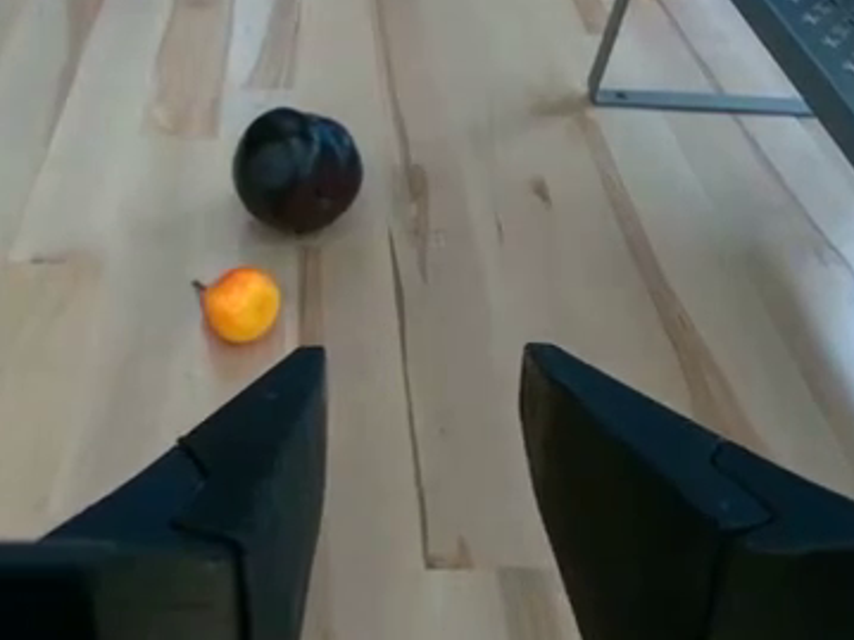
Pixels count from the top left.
I'm aiming for the dark ball: left or right from here? -> left
Left or right of the gripper: the small orange fruit? -> left
